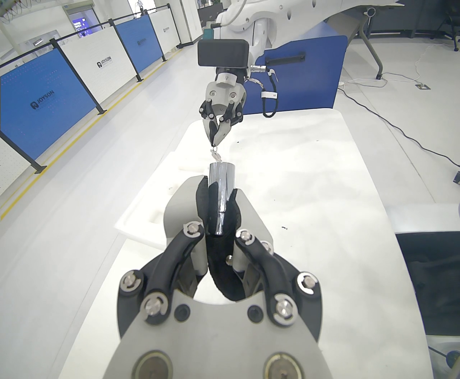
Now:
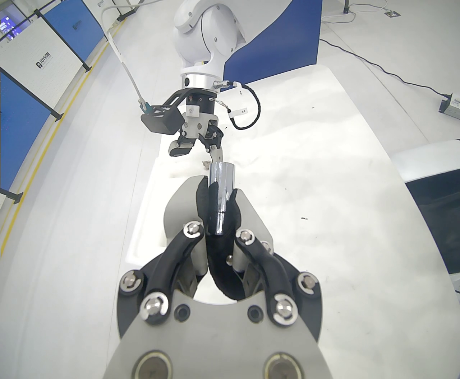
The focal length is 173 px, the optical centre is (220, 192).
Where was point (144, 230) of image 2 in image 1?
[139, 206]
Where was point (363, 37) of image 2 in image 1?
[390, 102]
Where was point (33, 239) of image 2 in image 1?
[39, 209]
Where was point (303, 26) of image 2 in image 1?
[324, 75]
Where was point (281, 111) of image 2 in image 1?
[288, 138]
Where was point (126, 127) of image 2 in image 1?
[156, 133]
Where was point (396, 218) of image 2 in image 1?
[373, 247]
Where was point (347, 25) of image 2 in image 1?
[377, 89]
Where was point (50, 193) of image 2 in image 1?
[70, 173]
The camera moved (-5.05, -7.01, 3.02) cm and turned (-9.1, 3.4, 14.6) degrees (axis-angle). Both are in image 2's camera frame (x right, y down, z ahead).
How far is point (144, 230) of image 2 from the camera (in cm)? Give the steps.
In image 1: (139, 206)
Lens distortion: small
With the camera's turn undone = (139, 206) rotated by (9.1, -3.4, -14.6) degrees = (130, 200)
Parallax in y = 200 - 230 = -30 px
Pixels from centre = 200 - 192 = 8 px
Depth = (focal length * move down - pixels from centre * move ahead) / parallax = (173 * (-7.01) - 8 * 3.02) / (-30) = (-1212.73 - 24.16) / (-30) = -1236.89 / (-30) = 41.2 cm
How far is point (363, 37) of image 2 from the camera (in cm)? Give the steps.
In image 1: (390, 102)
Lens distortion: too large to triangulate
Depth by eye ≈ 140.2 cm
